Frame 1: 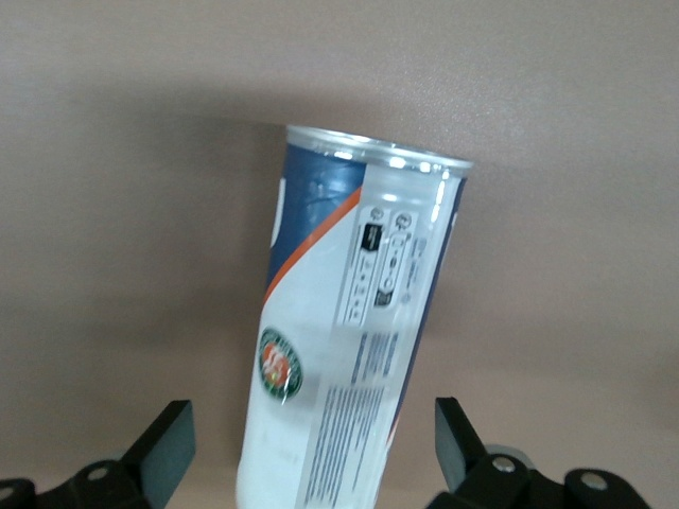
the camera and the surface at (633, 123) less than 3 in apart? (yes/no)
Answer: No
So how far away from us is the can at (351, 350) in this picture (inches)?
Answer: 5.8
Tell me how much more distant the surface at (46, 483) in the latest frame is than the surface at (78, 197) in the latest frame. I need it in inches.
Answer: 2.3
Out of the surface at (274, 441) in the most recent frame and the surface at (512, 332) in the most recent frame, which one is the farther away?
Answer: surface at (512, 332) in the most recent frame
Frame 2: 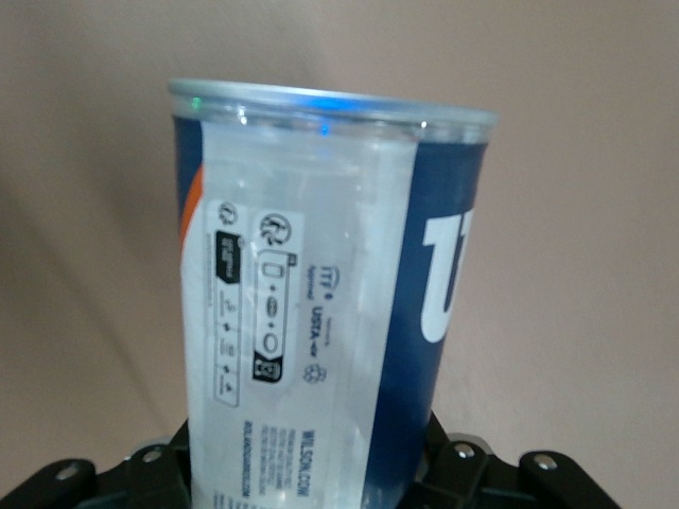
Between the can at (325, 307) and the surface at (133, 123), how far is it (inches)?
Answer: 8.6
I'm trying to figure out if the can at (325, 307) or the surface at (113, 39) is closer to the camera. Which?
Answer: can at (325, 307)
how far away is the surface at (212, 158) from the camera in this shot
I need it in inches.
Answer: 3.3
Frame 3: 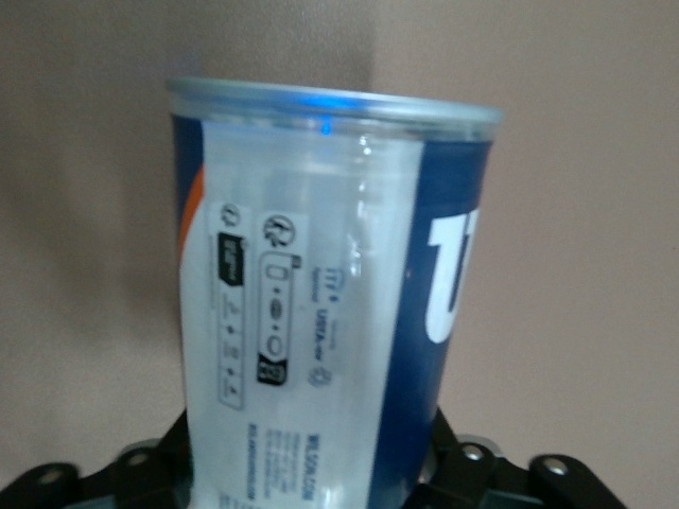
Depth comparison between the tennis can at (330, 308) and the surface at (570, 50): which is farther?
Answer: surface at (570, 50)
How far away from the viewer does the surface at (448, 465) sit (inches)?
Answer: 4.1
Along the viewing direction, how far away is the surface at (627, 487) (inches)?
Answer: 10.2
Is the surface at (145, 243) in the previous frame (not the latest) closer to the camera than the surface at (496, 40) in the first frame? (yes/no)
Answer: No
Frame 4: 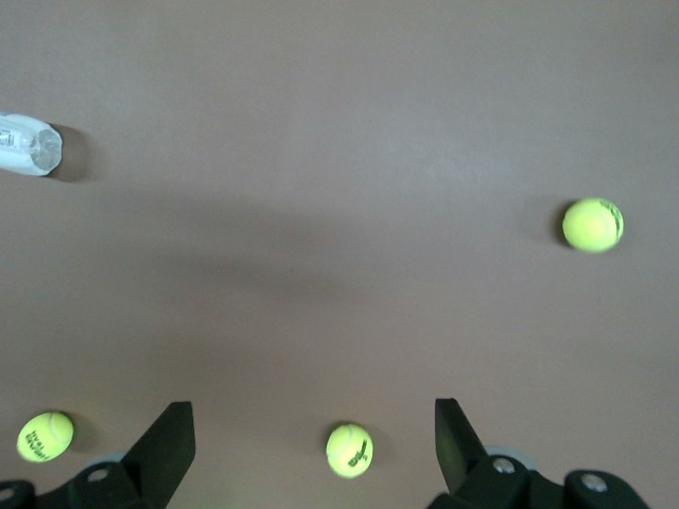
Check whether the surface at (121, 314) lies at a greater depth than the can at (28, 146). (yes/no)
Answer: Yes
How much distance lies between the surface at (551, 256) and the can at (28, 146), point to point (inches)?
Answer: 27.4
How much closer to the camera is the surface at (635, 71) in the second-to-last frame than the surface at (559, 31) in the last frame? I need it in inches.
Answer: 12.7
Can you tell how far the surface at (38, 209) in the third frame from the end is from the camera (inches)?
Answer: 9.9
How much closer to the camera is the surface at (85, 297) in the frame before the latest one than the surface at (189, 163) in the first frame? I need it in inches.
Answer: 1.8
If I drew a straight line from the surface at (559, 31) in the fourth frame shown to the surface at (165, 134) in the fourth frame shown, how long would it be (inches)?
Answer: 20.8
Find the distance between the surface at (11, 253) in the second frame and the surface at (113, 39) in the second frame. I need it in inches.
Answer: 5.7
